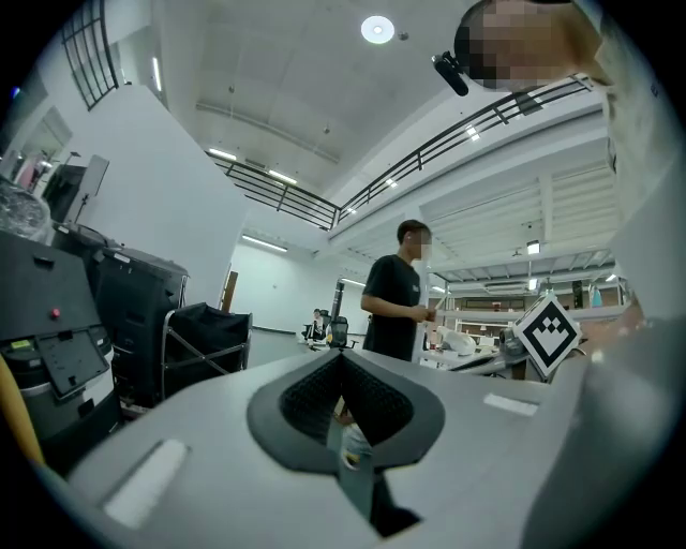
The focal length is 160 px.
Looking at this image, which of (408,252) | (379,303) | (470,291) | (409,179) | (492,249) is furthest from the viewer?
(470,291)

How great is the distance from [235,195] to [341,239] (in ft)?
7.181

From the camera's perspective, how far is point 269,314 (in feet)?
13.483

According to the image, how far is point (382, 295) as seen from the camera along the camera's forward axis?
80.9 cm

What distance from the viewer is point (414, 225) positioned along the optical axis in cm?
93.9

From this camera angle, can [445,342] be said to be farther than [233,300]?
No

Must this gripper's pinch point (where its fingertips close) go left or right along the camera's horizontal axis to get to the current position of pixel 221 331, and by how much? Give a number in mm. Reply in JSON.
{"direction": "left", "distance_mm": 706}

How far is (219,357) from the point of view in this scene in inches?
28.27

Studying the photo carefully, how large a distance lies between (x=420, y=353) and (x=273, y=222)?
354.6 cm

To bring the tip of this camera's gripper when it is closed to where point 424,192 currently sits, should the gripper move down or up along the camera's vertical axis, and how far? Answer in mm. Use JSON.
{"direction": "up", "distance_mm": 1015}

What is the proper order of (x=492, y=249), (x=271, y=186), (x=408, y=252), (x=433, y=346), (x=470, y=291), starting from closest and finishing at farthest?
(x=408, y=252)
(x=433, y=346)
(x=492, y=249)
(x=271, y=186)
(x=470, y=291)

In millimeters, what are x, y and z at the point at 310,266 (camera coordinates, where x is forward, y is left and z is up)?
(4925, 1026, 186)

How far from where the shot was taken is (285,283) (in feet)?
14.641

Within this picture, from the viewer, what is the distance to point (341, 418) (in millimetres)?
1158

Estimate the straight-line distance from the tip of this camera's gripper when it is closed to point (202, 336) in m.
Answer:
1.037

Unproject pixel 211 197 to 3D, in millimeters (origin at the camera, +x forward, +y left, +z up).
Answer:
(1395, 1444, 819)

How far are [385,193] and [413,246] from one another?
1.710 m

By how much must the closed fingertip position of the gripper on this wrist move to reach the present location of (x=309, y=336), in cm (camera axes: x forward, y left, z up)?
(365.4, 84.7, -150.5)

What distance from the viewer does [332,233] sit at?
366.6 cm

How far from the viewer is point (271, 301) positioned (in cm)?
418.2

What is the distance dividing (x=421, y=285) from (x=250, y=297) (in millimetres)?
4031

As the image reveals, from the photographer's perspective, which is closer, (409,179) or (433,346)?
(433,346)

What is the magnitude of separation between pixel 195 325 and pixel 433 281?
551.9 centimetres

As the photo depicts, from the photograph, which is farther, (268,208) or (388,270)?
(268,208)

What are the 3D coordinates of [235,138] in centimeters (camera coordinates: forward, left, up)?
(405.8, 377.7, 467.1)

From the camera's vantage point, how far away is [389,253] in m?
3.996

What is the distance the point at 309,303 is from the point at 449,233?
4.020 meters
